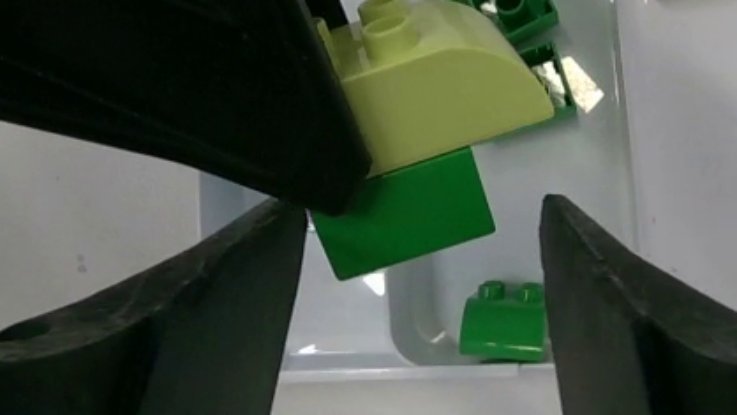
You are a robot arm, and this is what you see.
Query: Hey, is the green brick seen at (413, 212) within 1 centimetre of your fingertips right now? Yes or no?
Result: No
